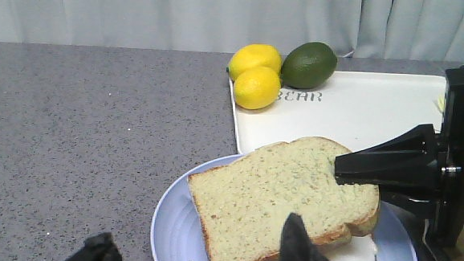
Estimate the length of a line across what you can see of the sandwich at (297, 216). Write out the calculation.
True size ≈ 13.7 cm
Endpoints: (203, 234), (379, 202)
Size in pixels = √((379 − 203)² + (234 − 202)²) = 179 px
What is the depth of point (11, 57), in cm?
66.8
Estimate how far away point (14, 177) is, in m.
0.43
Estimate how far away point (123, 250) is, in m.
0.35
